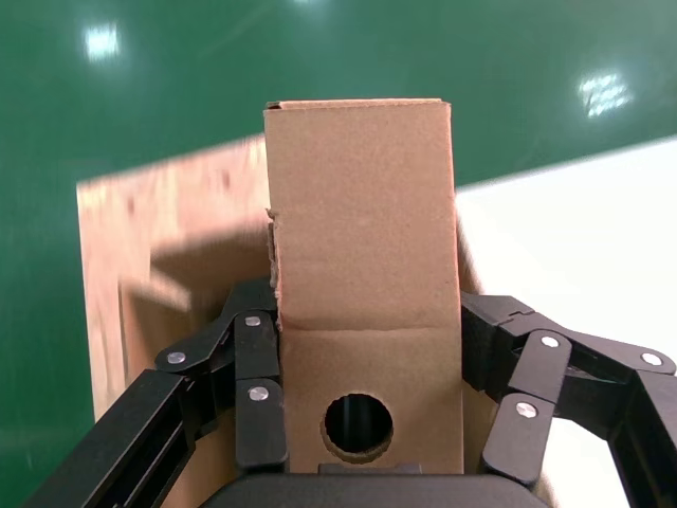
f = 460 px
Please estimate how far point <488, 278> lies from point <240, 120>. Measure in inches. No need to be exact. About 15 in
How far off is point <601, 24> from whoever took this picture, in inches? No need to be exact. About 24 in
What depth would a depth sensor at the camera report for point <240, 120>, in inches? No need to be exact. About 25 in
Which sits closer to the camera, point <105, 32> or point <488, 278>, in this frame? Point <488, 278>
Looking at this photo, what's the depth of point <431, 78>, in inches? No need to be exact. About 24 in
